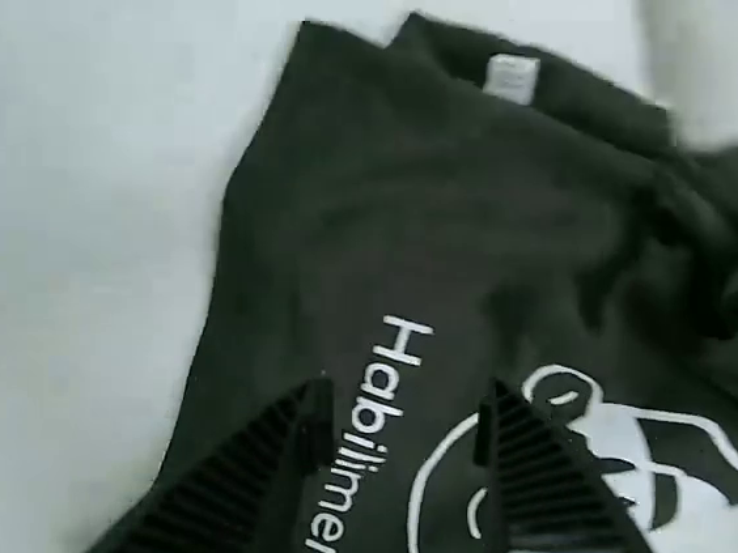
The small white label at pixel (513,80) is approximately 1.8 cm in width.
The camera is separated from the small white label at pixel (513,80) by 22.0 cm.
